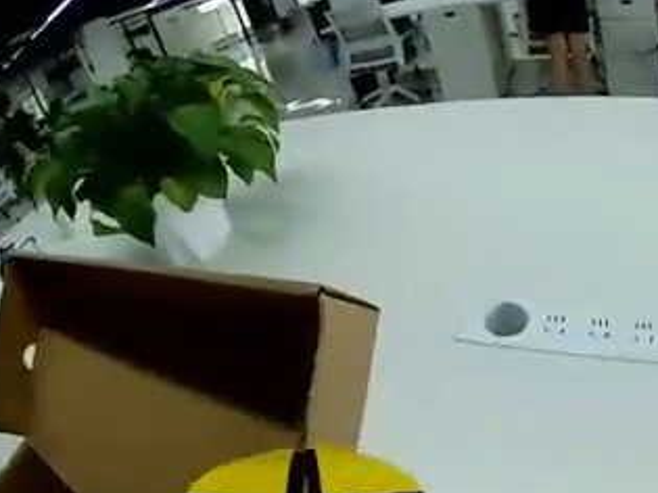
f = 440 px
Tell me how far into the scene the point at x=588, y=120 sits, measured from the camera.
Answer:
~629 millimetres
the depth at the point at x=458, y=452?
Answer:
~280 millimetres
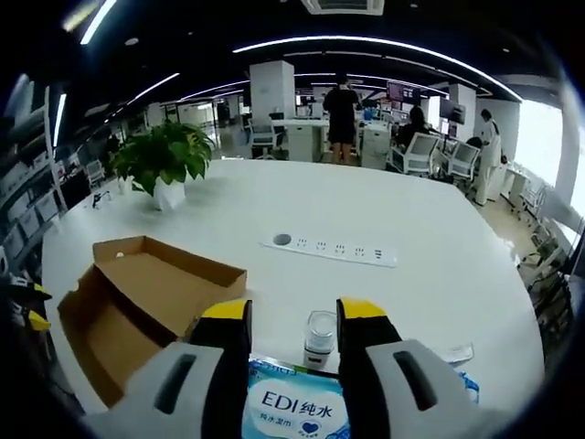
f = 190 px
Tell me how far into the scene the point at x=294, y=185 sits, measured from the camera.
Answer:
~680 millimetres
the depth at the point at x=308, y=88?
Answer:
~5149 millimetres
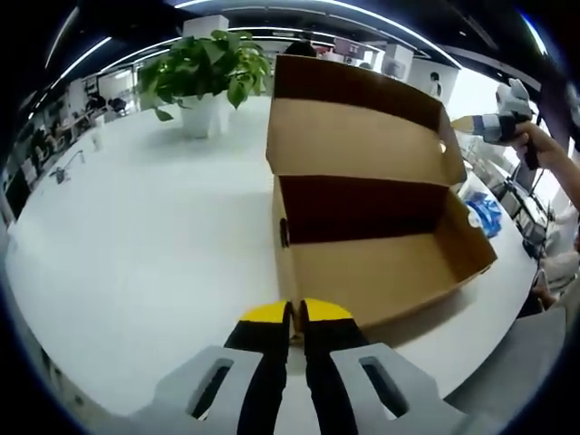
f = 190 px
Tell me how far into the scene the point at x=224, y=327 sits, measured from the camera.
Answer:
~161 millimetres
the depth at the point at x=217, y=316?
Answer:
~168 millimetres
